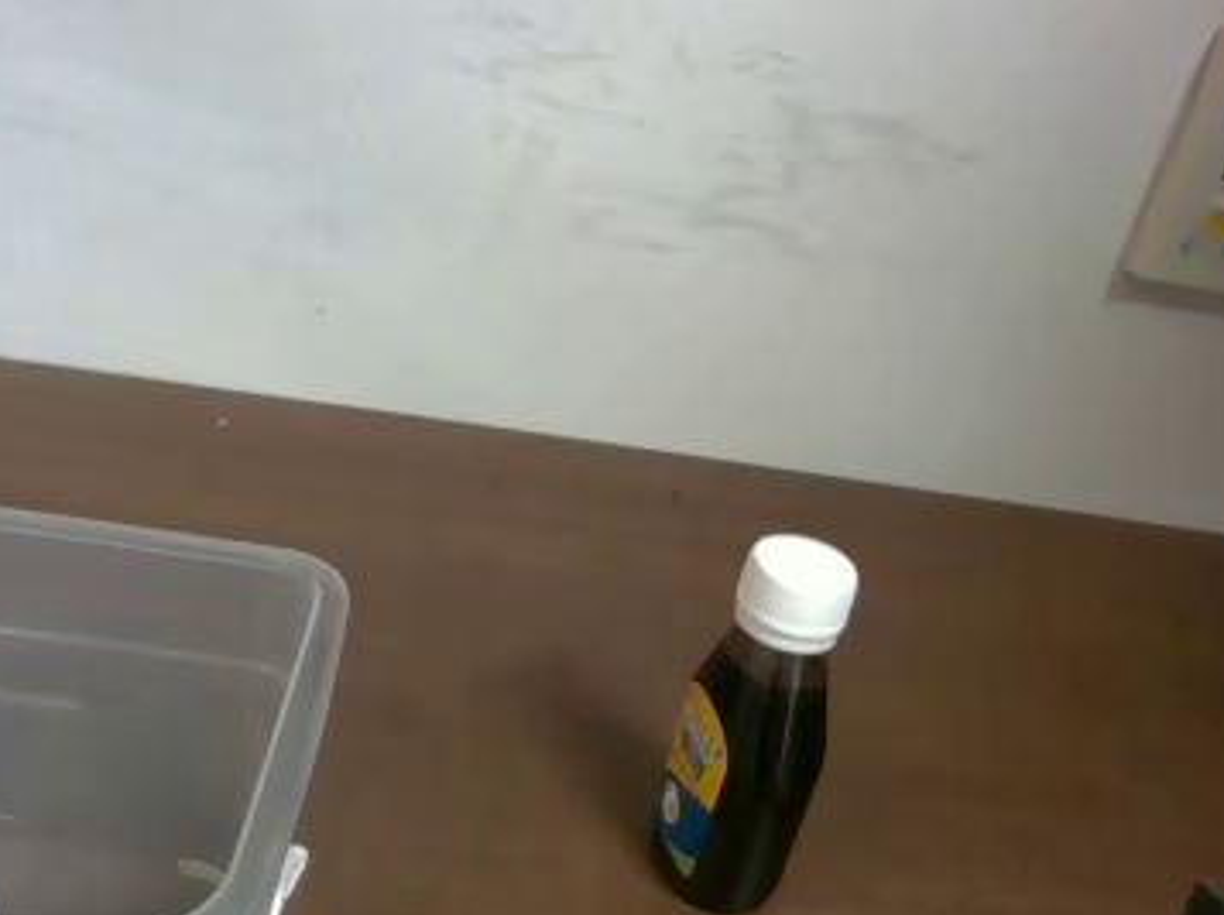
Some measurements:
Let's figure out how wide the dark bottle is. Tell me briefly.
It measures about 4.0 cm.
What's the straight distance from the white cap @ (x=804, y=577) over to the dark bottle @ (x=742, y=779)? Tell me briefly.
Approximately 6.2 cm.
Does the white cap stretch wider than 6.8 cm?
no
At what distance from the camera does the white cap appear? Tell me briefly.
It's roughly 29.4 cm from the lens.
